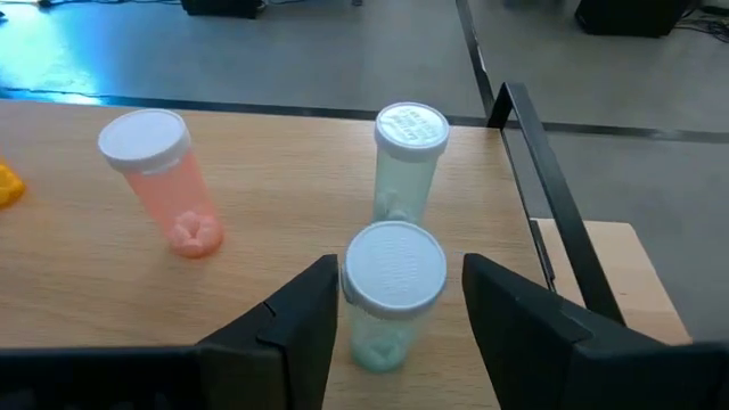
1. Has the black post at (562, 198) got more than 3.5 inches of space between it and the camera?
yes
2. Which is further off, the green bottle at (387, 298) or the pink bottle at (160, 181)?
the pink bottle
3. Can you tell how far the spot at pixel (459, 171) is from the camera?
20.4 centimeters
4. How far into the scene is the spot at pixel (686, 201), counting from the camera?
152.3 centimeters
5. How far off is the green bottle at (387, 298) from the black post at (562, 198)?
10.2 centimeters
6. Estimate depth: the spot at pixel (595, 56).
231.4 centimeters
